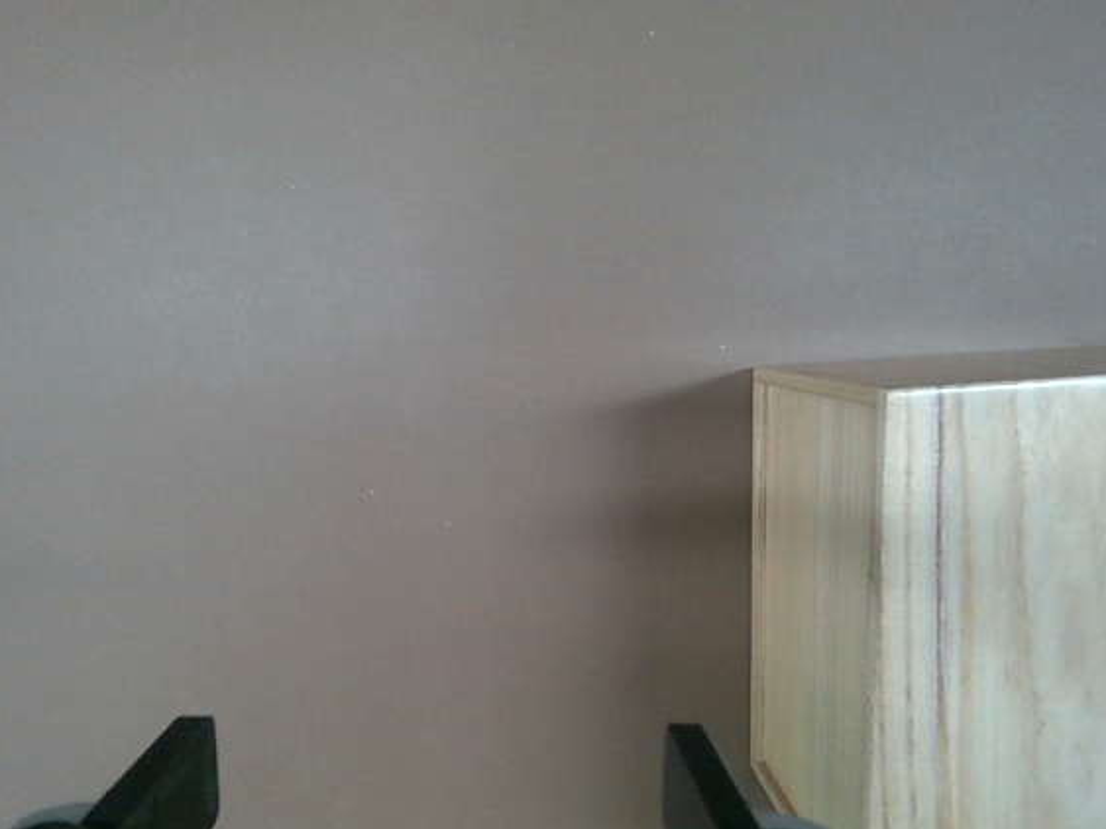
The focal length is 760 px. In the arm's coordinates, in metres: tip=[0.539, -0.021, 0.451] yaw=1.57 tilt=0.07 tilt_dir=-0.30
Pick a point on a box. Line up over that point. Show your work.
Box: at (934, 629)
Spot straight below the gripper: (488, 470)
Error right in the picture: about 0.249 m
Error up in the picture: about -0.064 m
Picture right, in the arm's axes = (cos(yaw), sin(yaw)) = (cos(1.57), sin(1.57)) = (0.001, 1.000)
Picture up, in the arm's axes = (-sin(yaw), cos(yaw)) = (-1.000, 0.001)
Move = error right * picture right + error up * picture up = 0.249 * (0.001, 1.000) + (-0.064) * (-1.000, 0.001) = (0.064, 0.249) m
Goal = tip + move = (0.539, -0.021) + (0.064, 0.249) = (0.603, 0.228) m
Length of the move = sqrt(0.064^2 + 0.249^2) = 0.257 m
Lined up to begin with (within 0.02 m)? 0.257 >= 0.02, so no
